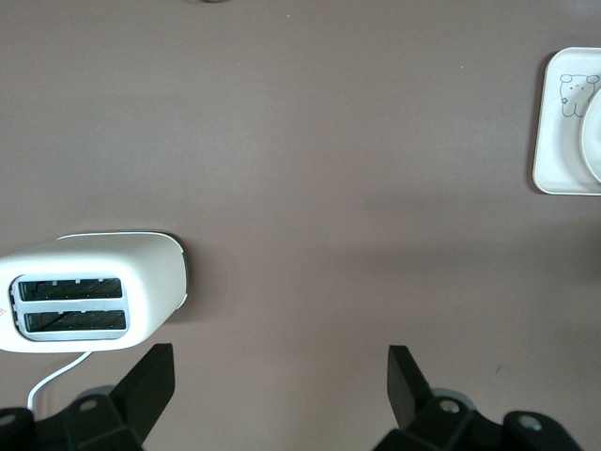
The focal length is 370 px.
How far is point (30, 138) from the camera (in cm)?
55.6
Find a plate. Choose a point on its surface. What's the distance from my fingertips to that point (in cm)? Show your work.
Where the fingertips would meet: at (280, 367), depth ≈ 16.4 cm
Plate: at (573, 75), depth ≈ 55.1 cm
Ahead = object depth - fingertip depth = 55.1 - 16.4 = 38.7 cm
Right of the fingertips ≈ 42.2 cm
Down from the fingertips ≈ -29.7 cm
Total distance = √(ahead² + right² + down²) = √(38.7² + 42.2² + (-29.7)²) = 64.5 cm
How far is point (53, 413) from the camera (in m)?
0.63
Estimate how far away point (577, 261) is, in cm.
59.8
